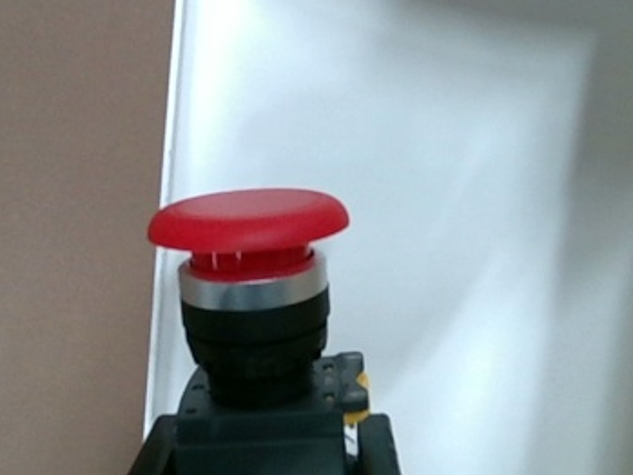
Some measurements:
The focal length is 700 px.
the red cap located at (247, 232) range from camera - 130 mm
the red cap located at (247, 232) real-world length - 37 mm
